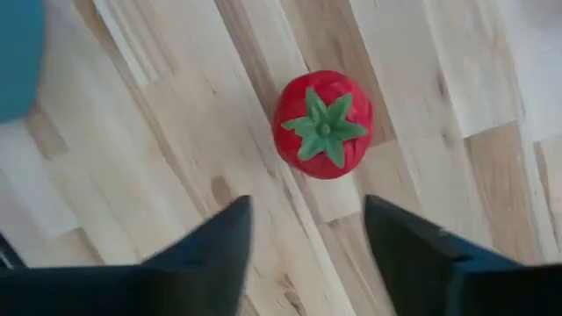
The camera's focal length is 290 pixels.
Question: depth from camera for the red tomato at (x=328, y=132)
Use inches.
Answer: 6.4

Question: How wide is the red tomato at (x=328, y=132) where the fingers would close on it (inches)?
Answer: 2.4

